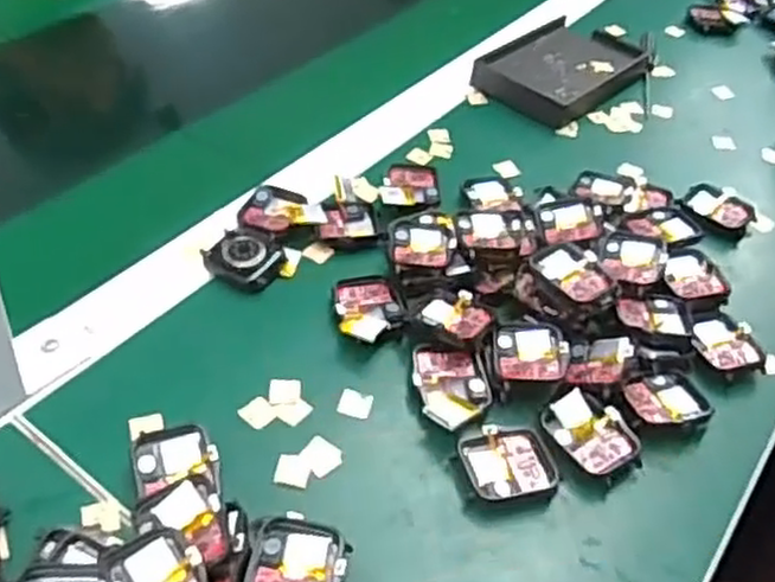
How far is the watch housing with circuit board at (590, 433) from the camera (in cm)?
42.0
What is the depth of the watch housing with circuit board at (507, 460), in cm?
40.6
